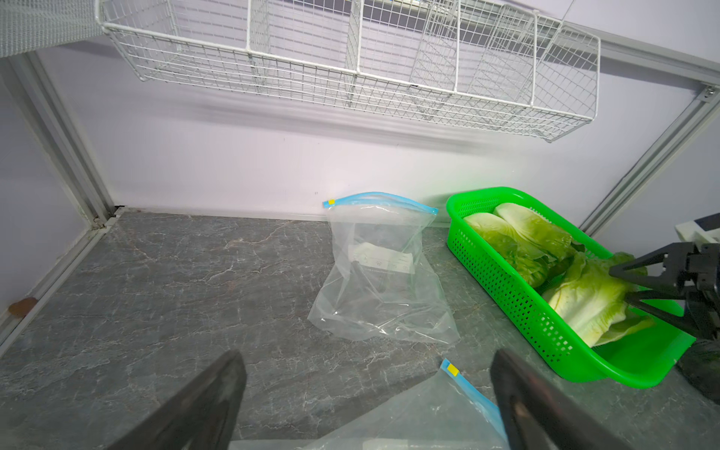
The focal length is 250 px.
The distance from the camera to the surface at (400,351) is 14.9 inches.
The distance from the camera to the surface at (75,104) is 16.0 inches.
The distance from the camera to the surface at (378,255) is 20.0 inches.
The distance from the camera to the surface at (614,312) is 14.4 inches.
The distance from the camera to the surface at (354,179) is 22.2 inches.
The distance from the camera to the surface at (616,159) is 24.9 inches.
